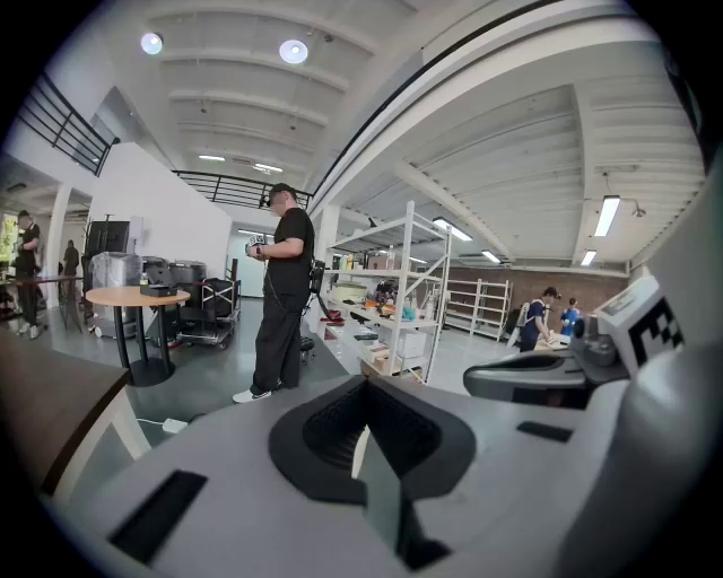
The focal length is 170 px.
Which is the closer of the two, point (x=282, y=274) or point (x=221, y=216)?
Point (x=282, y=274)
For the log: distance between point (x=282, y=274) and point (x=231, y=220)? [meters]
2.95 m
Kindly provide the distance between point (x=242, y=250) and point (x=469, y=346). [meters]
7.18 m
